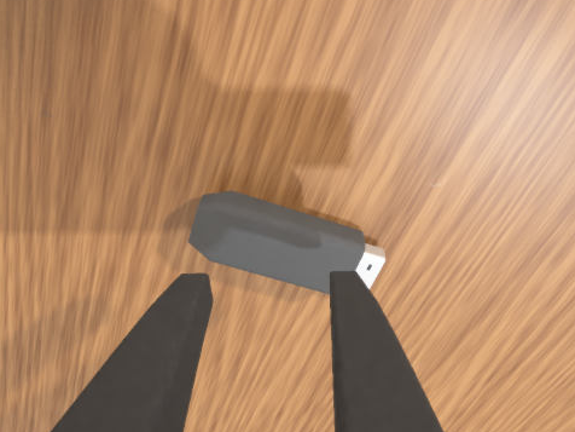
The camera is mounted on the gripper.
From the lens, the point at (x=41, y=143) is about 4 inches away.
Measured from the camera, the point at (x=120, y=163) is 4 inches away.
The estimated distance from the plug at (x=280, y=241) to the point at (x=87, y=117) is 2 inches.
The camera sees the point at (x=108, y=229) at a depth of 5 inches.
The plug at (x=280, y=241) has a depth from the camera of 4 inches.
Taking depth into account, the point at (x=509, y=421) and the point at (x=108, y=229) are 5 inches apart.
